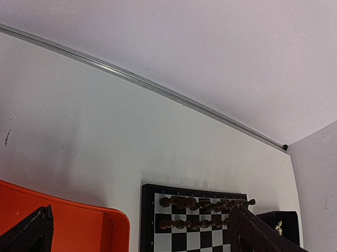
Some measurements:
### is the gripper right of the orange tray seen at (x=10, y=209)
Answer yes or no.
yes

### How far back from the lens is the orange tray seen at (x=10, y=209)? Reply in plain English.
Somewhere near 20.2cm.

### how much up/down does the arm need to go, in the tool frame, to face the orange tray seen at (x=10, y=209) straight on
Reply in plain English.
Target offset 10.5cm down.

